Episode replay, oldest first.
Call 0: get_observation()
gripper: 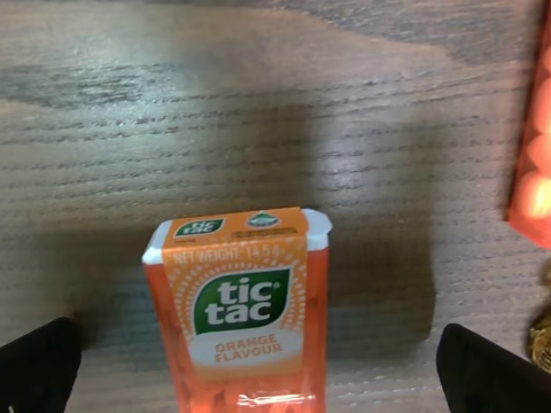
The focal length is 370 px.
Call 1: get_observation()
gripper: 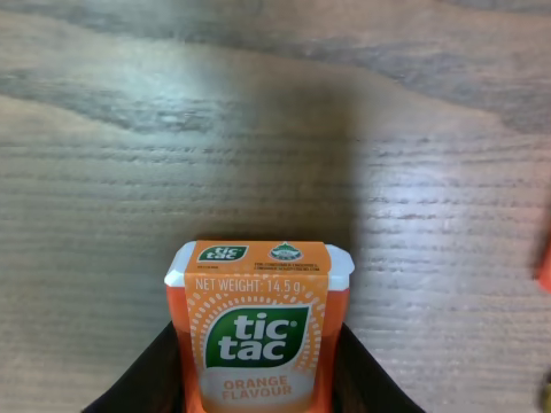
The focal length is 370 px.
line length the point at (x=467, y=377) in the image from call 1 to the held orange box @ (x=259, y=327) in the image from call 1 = 69mm.
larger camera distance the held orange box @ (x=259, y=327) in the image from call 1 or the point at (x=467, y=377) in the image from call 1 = The point at (x=467, y=377) in the image from call 1.
